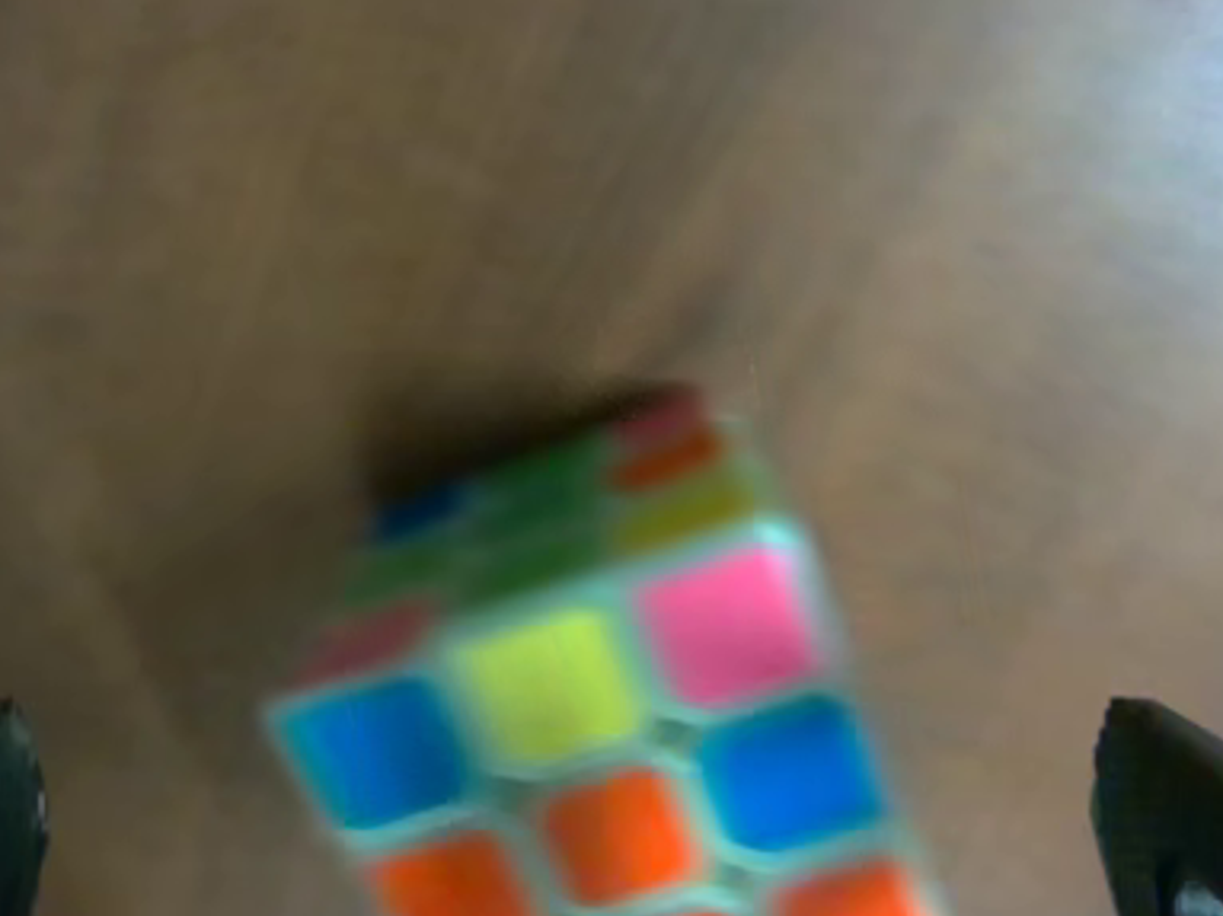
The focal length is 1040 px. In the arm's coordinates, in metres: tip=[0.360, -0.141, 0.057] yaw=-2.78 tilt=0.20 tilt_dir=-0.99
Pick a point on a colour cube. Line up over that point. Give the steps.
Colour cube: at (566, 722)
Where the gripper would land: (542, 705)
Gap right in the image ~ 0.002 m
Gap up in the image ~ -0.002 m
Image right, in the arm's axes = (cos(yaw), sin(yaw)) = (cos(-2.78), sin(-2.78)) = (-0.935, -0.354)
Image up, in the arm's axes = (-sin(yaw), cos(yaw)) = (0.354, -0.935)
Move = gap right * image right + gap up * image up = 0.002 * (-0.935, -0.354) + (-0.002) * (0.354, -0.935) = (-0.003, 0.001) m
New position = tip + move = (0.360, -0.141) + (-0.003, 0.001) = (0.357, -0.140) m
Length of the move = sqrt((-0.003)**2 + 0.001**2) = 0.003 m
Lined up before the move (within 0.02 m)? 0.003 < 0.02, so yes
